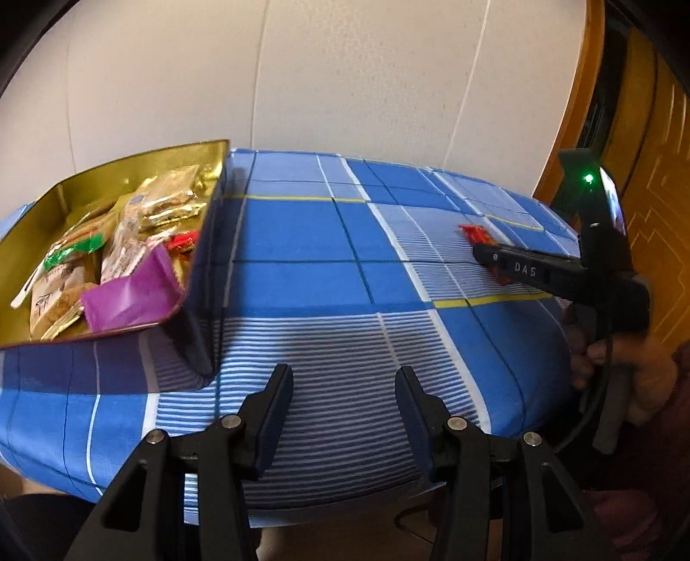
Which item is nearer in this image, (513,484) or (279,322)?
(513,484)

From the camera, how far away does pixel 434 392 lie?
13.1 centimetres

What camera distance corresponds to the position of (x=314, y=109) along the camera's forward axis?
14.11 inches

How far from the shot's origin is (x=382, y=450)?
108 mm

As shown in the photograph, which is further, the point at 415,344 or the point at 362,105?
the point at 362,105

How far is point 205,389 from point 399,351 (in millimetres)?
107

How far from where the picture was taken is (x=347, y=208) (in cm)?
25.6

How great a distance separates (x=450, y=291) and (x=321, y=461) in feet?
0.494

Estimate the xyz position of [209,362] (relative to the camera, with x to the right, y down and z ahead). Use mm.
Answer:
(-61, 28, 109)

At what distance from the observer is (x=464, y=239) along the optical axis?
0.836 feet

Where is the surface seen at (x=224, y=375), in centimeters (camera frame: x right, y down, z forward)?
(-5.9, 3.7, 12.0)

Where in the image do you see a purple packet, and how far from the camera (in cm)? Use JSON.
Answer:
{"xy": [130, 294], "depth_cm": 9.8}

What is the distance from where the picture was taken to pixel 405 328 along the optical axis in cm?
16.0

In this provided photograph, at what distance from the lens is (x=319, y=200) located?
0.259 m

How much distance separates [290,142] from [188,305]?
16.46 inches

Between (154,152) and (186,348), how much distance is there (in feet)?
0.935

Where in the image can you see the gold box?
(39, 207)

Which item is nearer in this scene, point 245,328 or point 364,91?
point 245,328

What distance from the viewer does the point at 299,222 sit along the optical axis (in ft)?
0.734
